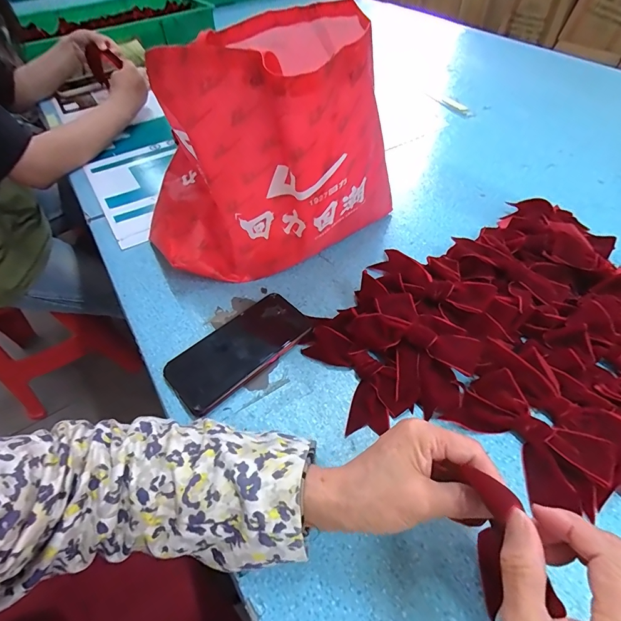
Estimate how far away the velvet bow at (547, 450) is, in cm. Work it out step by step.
Endpoints: (447, 410), (620, 484)
Actual size ≈ 17.0 cm
Size in the image = √((620 - 447)² + (484 - 410)²) = 188 px
Focal length ≈ 360 px
Depth = focal length · actual size / size in the image = 360 · 17.0 / 188 = 32.6 cm
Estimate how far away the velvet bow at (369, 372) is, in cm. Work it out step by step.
Endpoints: (322, 324), (380, 434)
Actual size ≈ 12.8 cm
Size in the image = √((380 - 322)² + (434 - 324)²) = 124 px
Depth = focal length · actual size / size in the image = 360 · 12.8 / 124 = 37.2 cm
